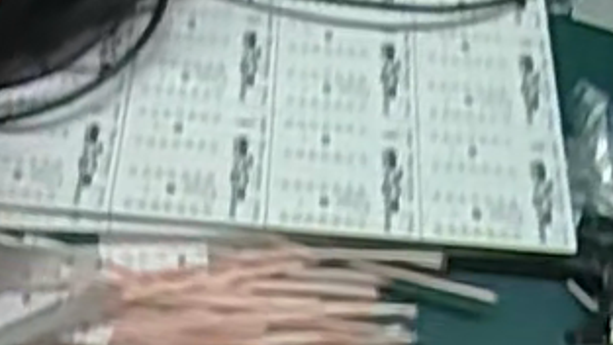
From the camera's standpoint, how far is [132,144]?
1.473 ft

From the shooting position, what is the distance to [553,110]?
479mm

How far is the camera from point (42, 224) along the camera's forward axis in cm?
42.8

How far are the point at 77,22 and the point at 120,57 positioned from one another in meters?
0.022

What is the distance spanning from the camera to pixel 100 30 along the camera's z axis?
472 millimetres

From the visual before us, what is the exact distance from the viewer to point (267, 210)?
1.429ft

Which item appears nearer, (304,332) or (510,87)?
(304,332)

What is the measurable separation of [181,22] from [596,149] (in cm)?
17.5

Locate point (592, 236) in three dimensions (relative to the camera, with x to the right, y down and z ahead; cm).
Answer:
(10.8, 2.4, 45.4)

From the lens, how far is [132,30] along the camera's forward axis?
0.478 metres

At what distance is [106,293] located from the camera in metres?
0.396

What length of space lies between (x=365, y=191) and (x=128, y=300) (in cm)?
10.3

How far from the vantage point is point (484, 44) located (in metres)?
0.499

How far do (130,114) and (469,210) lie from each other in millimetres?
134

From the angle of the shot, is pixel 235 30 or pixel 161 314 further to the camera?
pixel 235 30

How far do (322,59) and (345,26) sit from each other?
0.023 m

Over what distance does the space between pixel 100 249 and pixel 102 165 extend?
0.036 m

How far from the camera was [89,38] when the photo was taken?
0.470 m

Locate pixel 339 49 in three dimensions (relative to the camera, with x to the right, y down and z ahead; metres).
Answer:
(0.013, -0.050, 0.490)

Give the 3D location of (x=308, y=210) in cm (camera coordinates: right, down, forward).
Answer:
(0.1, 1.4, 43.8)

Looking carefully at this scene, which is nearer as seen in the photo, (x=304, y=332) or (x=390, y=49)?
(x=304, y=332)
